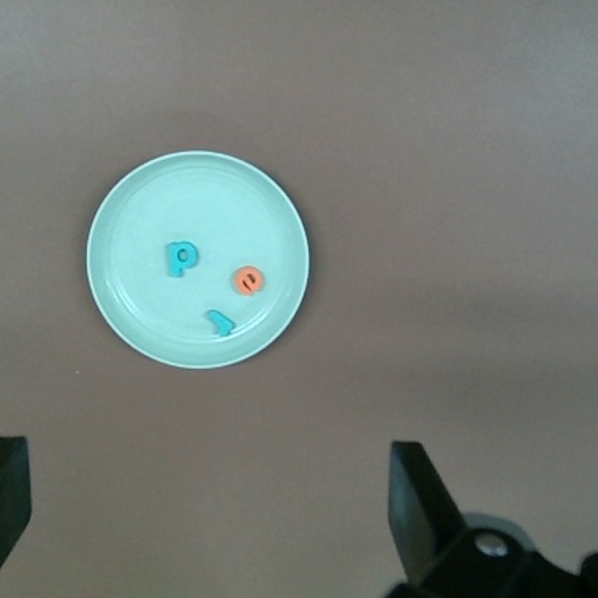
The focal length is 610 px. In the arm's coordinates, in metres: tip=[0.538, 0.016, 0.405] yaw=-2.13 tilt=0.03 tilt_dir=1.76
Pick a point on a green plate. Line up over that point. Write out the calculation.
Green plate: pixel (143, 220)
Where the gripper would land: (248, 237)
Offset right in the image ≈ -0.097 m
Offset up in the image ≈ 0.017 m
Image right, in the arm's axes = (cos(yaw), sin(yaw)) = (cos(-2.13), sin(-2.13)) = (-0.531, -0.848)
Image up, in the arm's axes = (-sin(yaw), cos(yaw)) = (0.848, -0.531)
Move = offset right * image right + offset up * image up = -0.097 * (-0.531, -0.848) + 0.017 * (0.848, -0.531) = (0.066, 0.073) m
New position = tip + move = (0.538, 0.016) + (0.066, 0.073) = (0.604, 0.089) m
Distance to move = sqrt(0.066^2 + 0.073^2) = 0.098 m
Lined up to begin with (within 0.02 m)? 0.098 >= 0.02, so no
